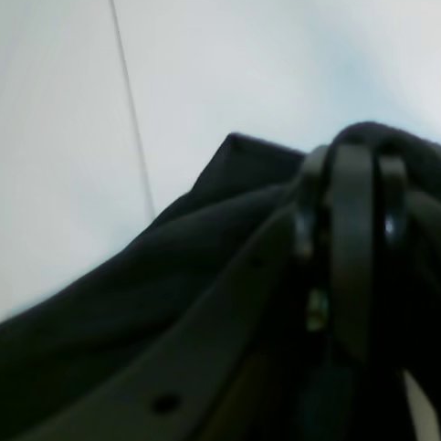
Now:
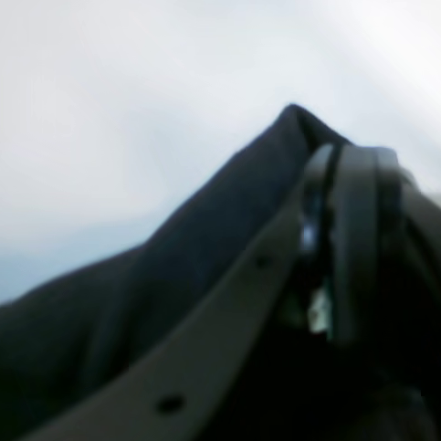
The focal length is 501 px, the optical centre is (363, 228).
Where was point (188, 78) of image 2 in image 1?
hidden
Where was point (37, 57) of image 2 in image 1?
hidden
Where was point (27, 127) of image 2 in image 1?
hidden
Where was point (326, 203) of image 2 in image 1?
on the gripper
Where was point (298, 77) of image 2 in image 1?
out of view
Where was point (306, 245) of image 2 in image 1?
on the gripper
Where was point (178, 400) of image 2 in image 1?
on the gripper
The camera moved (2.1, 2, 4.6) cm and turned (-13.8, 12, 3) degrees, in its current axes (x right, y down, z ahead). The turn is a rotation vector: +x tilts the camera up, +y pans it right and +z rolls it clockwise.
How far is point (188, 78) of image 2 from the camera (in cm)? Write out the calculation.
Match in image 1: hidden, so can't triangulate
Estimated depth ≈ 13.3 cm
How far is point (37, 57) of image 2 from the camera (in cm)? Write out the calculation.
Match in image 1: hidden, so can't triangulate
Estimated depth ≈ 13.3 cm
